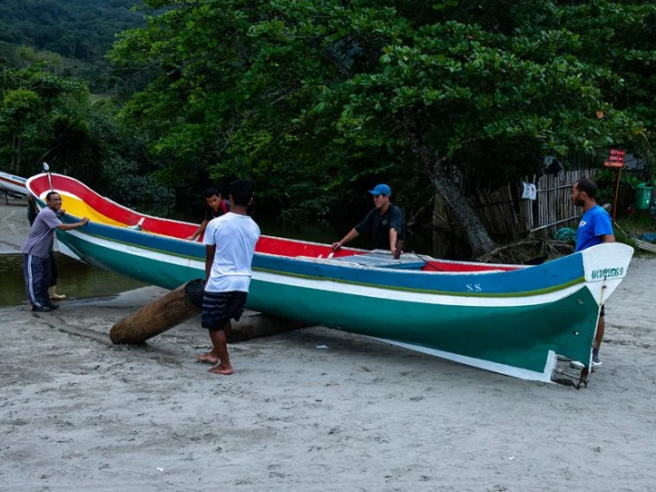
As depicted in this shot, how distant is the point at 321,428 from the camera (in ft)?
16.6

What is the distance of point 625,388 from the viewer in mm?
6248

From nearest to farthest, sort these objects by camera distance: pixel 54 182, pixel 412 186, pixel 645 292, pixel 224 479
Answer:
1. pixel 224 479
2. pixel 645 292
3. pixel 54 182
4. pixel 412 186

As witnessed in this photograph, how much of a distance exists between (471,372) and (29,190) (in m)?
7.70

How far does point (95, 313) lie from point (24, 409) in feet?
15.5

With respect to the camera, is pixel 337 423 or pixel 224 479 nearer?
pixel 224 479

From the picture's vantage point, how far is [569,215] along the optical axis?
15.9 meters

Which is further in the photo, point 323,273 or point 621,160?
point 621,160

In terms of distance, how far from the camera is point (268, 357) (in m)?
7.22

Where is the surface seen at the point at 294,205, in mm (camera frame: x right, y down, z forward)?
(-1503, -1808, 33626)

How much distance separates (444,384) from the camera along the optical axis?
633cm

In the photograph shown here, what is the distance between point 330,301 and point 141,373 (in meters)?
1.99

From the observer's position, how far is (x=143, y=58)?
14283mm

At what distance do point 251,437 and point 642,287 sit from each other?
8.23m

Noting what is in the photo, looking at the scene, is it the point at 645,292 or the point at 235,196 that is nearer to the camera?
the point at 235,196

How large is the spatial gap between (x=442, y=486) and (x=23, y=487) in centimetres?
224

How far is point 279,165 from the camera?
15594mm

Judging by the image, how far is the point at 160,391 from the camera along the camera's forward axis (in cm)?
579

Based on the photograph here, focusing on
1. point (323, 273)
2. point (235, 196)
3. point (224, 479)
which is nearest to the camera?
point (224, 479)

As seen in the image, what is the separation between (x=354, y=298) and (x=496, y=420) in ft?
7.19

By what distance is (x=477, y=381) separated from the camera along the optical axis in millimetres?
6441

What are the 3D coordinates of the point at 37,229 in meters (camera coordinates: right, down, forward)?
(-3.67, -0.21, 9.49)

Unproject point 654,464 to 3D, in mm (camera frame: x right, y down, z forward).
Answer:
(1990, 1329, 4573)
